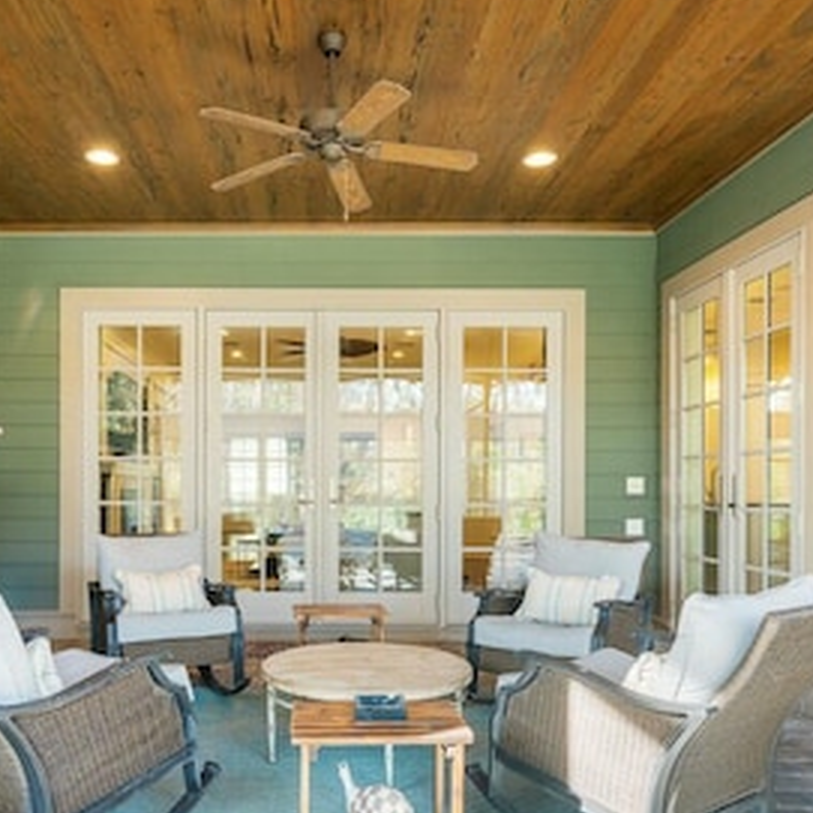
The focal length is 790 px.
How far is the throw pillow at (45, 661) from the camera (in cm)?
263.9
